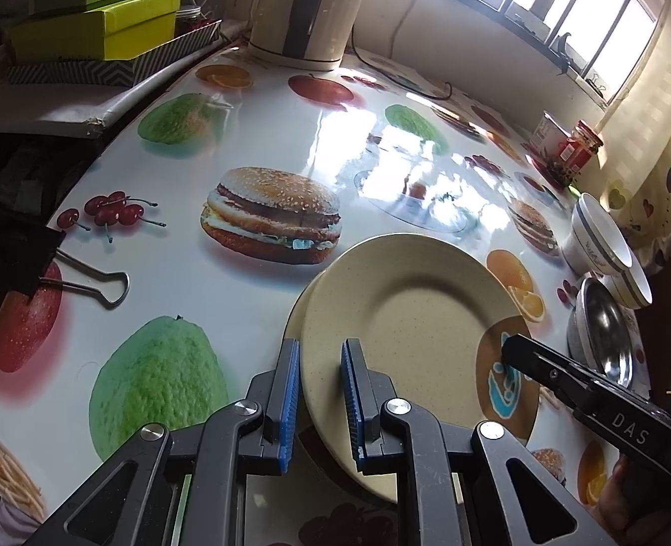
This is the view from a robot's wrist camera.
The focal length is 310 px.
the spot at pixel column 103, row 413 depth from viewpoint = 10.5 centimeters
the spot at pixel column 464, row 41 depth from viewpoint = 47.8 centimeters
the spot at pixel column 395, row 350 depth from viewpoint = 14.1 centimeters
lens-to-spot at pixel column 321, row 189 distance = 22.4 centimeters
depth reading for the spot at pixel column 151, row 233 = 16.3 centimeters
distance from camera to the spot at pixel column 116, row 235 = 15.4 centimeters
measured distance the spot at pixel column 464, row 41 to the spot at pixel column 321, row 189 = 58.4 centimeters
